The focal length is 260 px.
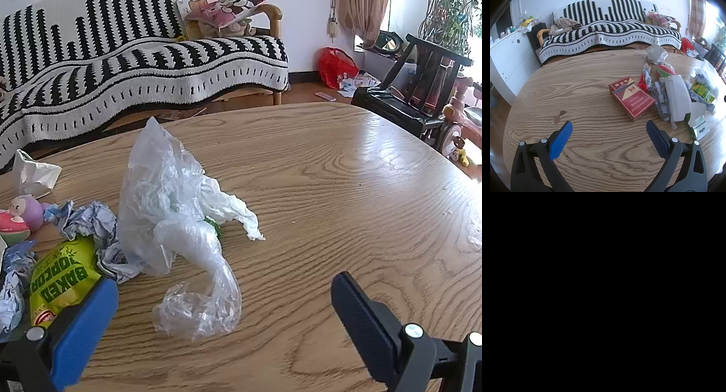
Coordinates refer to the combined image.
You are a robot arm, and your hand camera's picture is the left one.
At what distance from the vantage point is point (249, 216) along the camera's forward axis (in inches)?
8.90

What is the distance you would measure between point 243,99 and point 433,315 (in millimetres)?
1110

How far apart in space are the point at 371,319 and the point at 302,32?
223.7 centimetres

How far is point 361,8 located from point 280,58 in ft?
4.845

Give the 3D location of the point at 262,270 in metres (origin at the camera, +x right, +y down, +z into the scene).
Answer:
(0.018, 0.058, 0.201)

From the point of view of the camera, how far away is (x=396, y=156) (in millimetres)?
335

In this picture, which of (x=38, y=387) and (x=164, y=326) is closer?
(x=38, y=387)

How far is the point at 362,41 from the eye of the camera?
2069mm

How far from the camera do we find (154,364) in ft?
0.459

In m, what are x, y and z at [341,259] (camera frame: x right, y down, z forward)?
(0.086, 0.053, 0.207)

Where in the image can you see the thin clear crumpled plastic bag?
(181, 241)

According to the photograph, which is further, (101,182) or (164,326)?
(101,182)

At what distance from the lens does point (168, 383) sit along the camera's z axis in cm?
13.0

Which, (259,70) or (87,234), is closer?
(87,234)

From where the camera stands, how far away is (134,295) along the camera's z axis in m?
0.180

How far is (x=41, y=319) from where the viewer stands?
123 millimetres

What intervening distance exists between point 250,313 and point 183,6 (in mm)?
1476

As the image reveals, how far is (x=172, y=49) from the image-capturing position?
84.3cm
